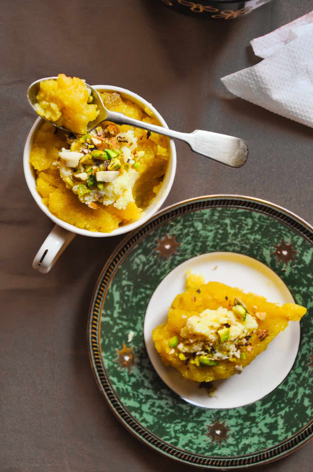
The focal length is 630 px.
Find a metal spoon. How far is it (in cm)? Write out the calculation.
Location: (193, 139)
Opposite edges: (29, 90), (246, 156)
Size in the image = √((246 − 29)² + (156 − 90)²) = 227 px
Real size ≈ 13.5 cm
Depth = focal length × real size ÷ size in the image = 630 × 13.5 ÷ 227 = 37.5 cm
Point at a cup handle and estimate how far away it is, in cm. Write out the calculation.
Location: (52, 249)
Opposite edges: (36, 270), (66, 229)
Size in the image = √((66 − 36)² + (270 − 229)²) = 51 px
Real size ≈ 2.8 cm
Depth = focal length × real size ÷ size in the image = 630 × 2.8 ÷ 51 = 34.6 cm
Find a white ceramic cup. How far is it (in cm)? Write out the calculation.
Location: (71, 231)
Opposite edges: (33, 266), (161, 117)
Size in the image = √((161 − 33)² + (266 − 117)²) = 196 px
Real size ≈ 11.0 cm
Depth = focal length × real size ÷ size in the image = 630 × 11.0 ÷ 196 = 35.4 cm
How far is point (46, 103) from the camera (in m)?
0.342
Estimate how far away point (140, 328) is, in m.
0.419
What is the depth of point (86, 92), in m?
0.344
